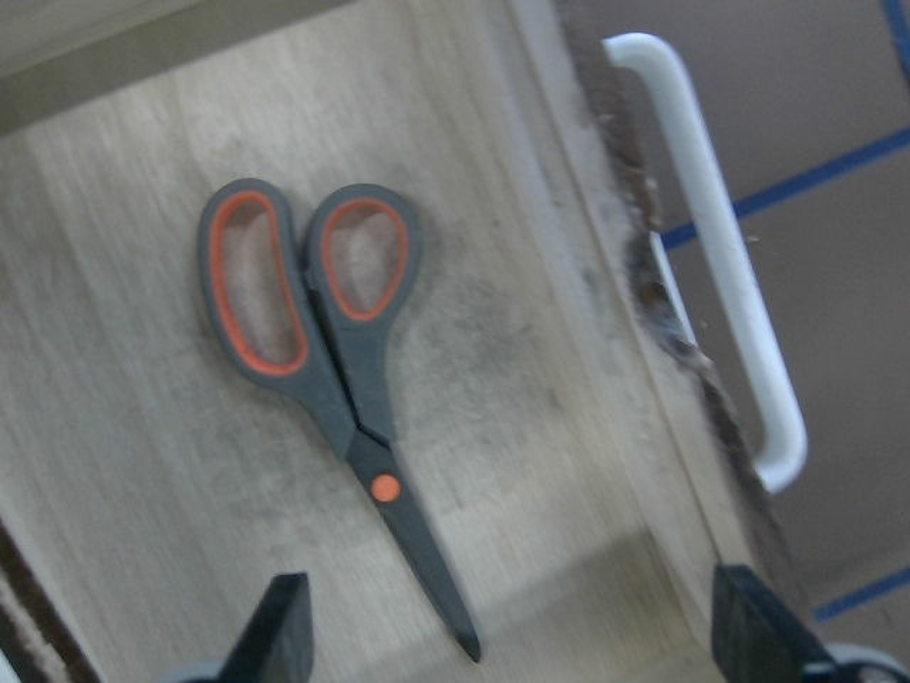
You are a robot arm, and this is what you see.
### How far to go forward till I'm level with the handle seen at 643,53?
about 7.2 cm

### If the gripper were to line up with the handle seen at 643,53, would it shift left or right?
right

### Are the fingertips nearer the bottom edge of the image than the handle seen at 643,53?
yes

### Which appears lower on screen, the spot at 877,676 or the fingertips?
the spot at 877,676

